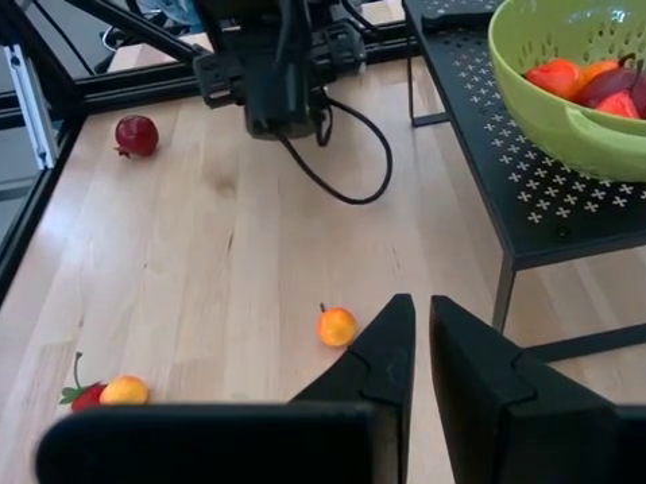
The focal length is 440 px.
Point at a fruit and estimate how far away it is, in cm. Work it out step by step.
Position in the image: (135, 127)
Edge pixels: (135, 115), (138, 155)
Span in pixels = √((138 − 135)² + (155 − 115)²) = 40 px
Actual span ≈ 4.9 cm
Distance from the camera = focal length × actual span / span in pixels = 440 × 4.9 / 40 = 53.9 cm
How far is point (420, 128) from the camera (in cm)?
52.9
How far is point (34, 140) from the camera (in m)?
0.551
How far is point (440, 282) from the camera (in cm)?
39.7
